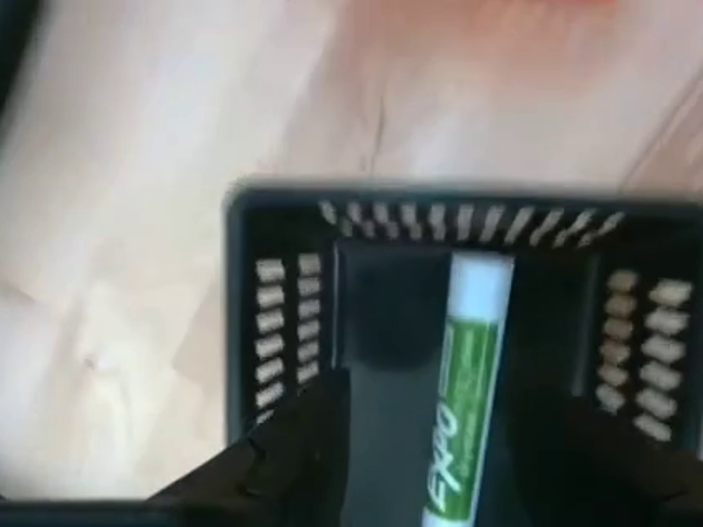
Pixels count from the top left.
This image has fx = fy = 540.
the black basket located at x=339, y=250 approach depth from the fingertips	3 in
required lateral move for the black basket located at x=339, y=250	Left
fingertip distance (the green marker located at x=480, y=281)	2 in
